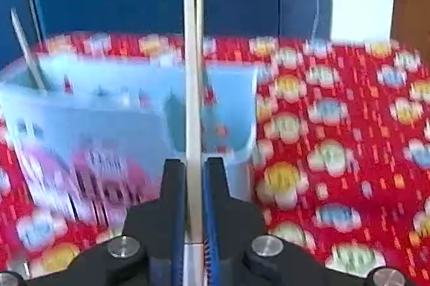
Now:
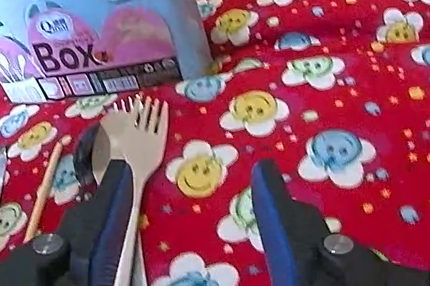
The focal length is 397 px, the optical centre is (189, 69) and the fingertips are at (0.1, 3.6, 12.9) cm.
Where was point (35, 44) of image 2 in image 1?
[79, 168]
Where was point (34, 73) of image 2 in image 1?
[69, 191]
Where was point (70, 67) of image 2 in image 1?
[111, 201]
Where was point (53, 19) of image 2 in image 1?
[106, 155]
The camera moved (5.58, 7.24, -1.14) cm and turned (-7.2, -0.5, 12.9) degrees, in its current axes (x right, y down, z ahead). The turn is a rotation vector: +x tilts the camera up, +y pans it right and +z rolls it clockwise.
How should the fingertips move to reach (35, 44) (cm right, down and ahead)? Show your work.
Same point in image 1: (79, 168)
Lens distortion: too large to triangulate
Estimated depth ≈ 28.7 cm
Right of the camera ≈ -11.8 cm
Down from the camera ≈ -2.0 cm
From the fingertips = (right, down, depth) − fingertips = (-11.8, -2.0, 28.7) − (0.1, 3.6, 12.9) = (-11.9, -5.6, 15.8) cm
Is that point where the fingertips would close? no
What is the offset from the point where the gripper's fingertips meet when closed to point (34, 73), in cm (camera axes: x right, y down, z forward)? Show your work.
Same point in image 1: (69, 191)
Lens distortion: too large to triangulate
Estimated depth ≈ 30.6 cm
Right of the camera ≈ -12.6 cm
Down from the camera ≈ 0.3 cm
From the fingertips = (right, down, depth) − fingertips = (-12.6, 0.3, 30.6) − (0.1, 3.6, 12.9) = (-12.7, -3.3, 17.7) cm
Is that point where the fingertips would close? no
